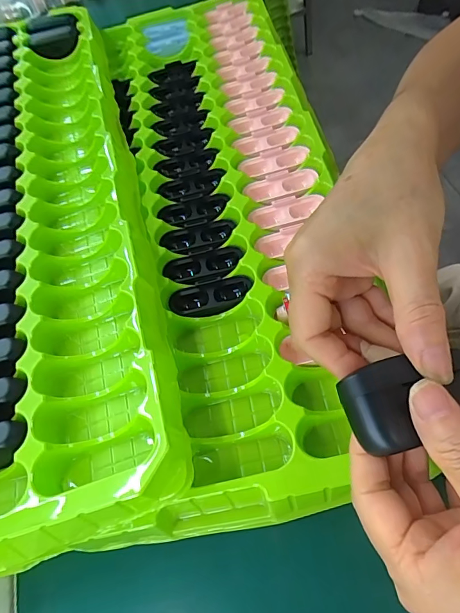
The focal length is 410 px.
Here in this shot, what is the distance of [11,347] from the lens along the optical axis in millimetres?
274

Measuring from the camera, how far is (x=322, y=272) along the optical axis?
18.1cm

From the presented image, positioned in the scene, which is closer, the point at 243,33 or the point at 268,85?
the point at 268,85

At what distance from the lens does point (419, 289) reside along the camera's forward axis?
167mm

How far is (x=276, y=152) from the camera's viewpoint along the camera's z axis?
1.244ft

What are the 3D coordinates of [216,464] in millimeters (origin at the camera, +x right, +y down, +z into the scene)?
(-8, 101, 250)

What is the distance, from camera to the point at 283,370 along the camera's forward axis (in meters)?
0.252

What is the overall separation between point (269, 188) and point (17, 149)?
238 mm

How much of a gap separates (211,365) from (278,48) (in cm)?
35.4

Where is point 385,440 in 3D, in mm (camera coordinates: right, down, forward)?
(64, 55, 159)

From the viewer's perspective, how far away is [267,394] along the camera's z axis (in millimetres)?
271

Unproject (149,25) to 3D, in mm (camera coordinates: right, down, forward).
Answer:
(-96, -338, 528)

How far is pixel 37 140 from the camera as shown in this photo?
1.336 ft

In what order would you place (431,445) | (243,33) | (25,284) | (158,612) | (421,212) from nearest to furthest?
1. (431,445)
2. (421,212)
3. (158,612)
4. (25,284)
5. (243,33)

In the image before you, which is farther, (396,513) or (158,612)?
(158,612)

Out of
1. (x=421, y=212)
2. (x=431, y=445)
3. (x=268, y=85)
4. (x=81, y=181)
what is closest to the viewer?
(x=431, y=445)

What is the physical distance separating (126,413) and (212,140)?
0.896 ft

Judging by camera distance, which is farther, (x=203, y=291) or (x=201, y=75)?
(x=201, y=75)

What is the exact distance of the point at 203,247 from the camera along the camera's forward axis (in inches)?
13.35

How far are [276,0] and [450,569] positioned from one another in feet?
6.015

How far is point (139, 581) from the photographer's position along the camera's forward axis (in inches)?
8.99

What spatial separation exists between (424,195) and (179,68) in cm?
40.5

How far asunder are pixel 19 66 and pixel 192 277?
338 millimetres
